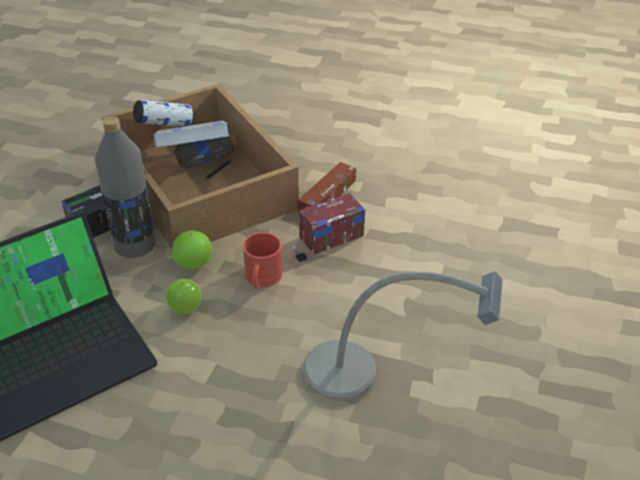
Input: Which one is deeper in the image, the book at x=190, y=133 or the point at x=41, y=411?
Output: the book at x=190, y=133
Input: What's the distance between the box at x=329, y=186 and the book at x=190, y=133?
Output: 0.3 meters
Input: In terms of depth, which comes first from the camera: the box at x=329, y=186 or the laptop at x=59, y=325?
Output: the laptop
Input: how much further back is the point at x=153, y=42 compared to the point at x=460, y=251
Output: 0.7 meters
Input: What's the camera's distance to the point at x=263, y=270?
Output: 1.5 meters
Input: what is distance of the bottle at x=124, y=192 to the camera
Output: 1.5 meters
Input: I'm trying to figure out how much farther back the point at x=82, y=185 is than the point at x=32, y=359. Any idea?
Output: 0.4 meters
Input: Find the distance between the laptop at x=59, y=325 and the bottle at x=124, y=192.
Output: 0.3 meters
